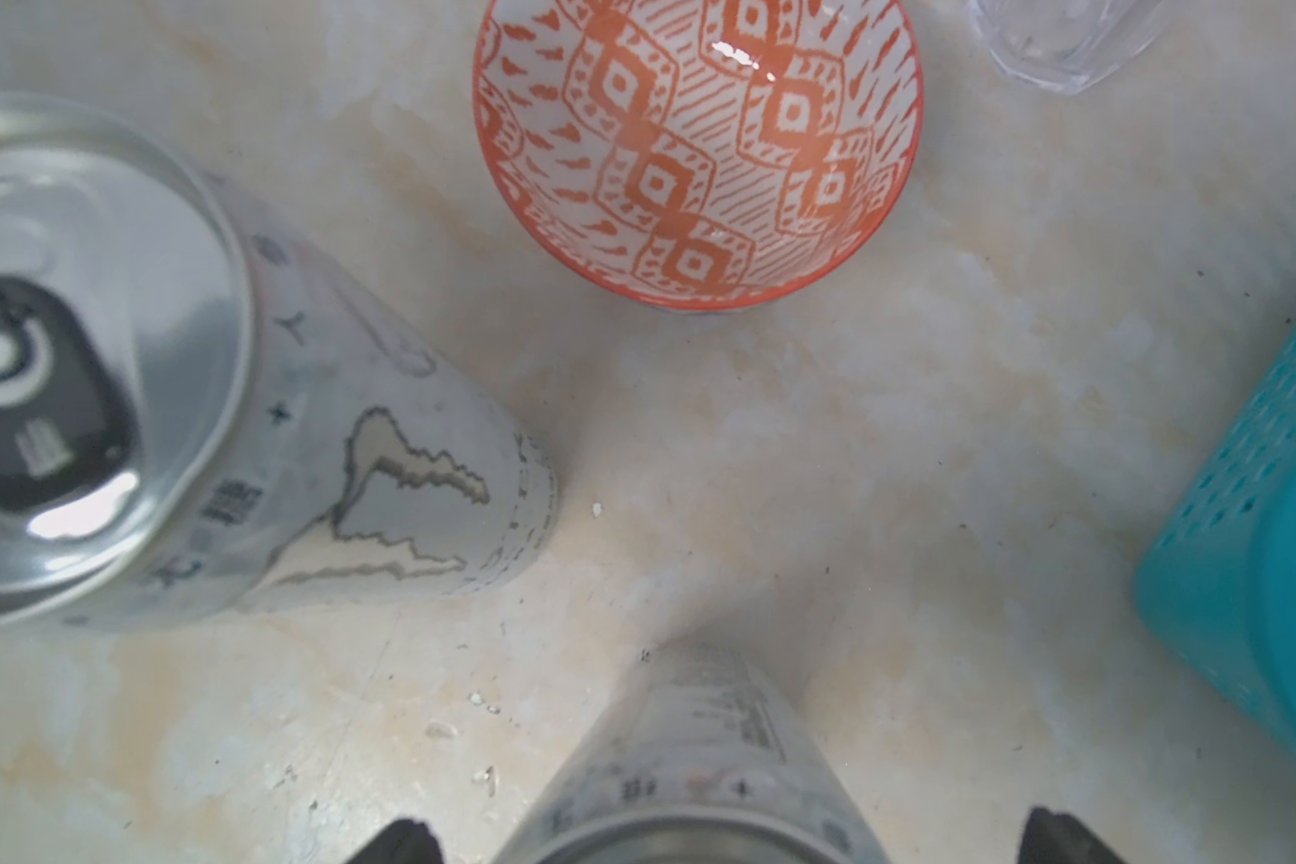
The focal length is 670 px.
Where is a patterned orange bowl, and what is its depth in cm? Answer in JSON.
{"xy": [697, 61], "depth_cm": 20.9}
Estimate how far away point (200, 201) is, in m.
0.072
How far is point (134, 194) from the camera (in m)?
0.072
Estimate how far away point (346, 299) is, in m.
0.089
